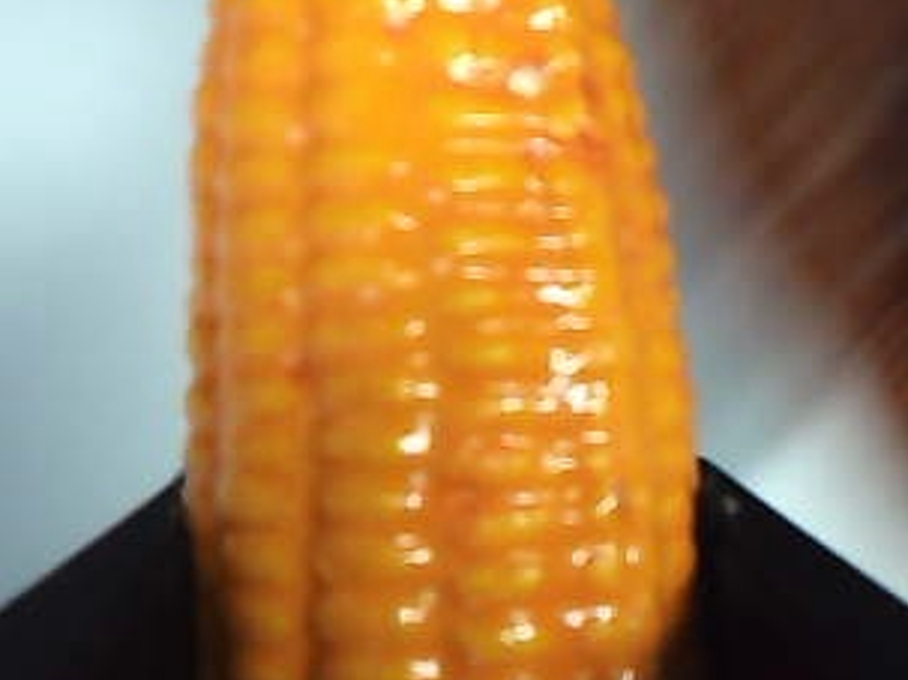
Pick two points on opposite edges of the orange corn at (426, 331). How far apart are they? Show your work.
Real size ≈ 4.1 cm
Edge pixels: (190, 331), (678, 331)
Size in pixels = 678 - 190 = 488 px
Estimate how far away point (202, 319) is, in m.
0.112
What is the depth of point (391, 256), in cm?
10.3
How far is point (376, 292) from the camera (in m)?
0.103
